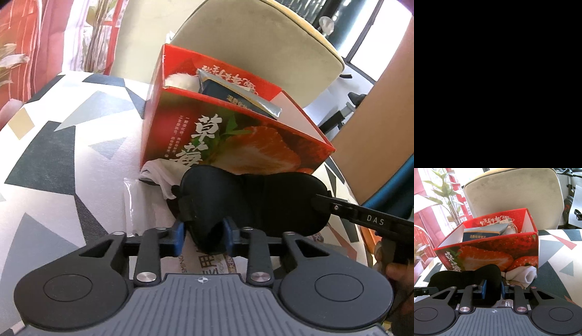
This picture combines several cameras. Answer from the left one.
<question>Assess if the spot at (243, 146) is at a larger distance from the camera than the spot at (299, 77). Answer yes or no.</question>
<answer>No.</answer>
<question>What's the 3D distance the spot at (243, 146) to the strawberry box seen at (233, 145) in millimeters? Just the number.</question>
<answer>16</answer>
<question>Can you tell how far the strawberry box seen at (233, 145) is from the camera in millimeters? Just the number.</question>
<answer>244</answer>
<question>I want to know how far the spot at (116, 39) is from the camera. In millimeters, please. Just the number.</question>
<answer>597</answer>
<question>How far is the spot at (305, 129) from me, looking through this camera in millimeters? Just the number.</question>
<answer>352</answer>
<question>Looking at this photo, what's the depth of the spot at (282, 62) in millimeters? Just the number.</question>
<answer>378</answer>
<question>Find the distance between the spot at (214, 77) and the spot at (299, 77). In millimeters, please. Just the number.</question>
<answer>294</answer>
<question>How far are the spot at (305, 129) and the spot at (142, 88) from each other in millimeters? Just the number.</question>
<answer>381</answer>
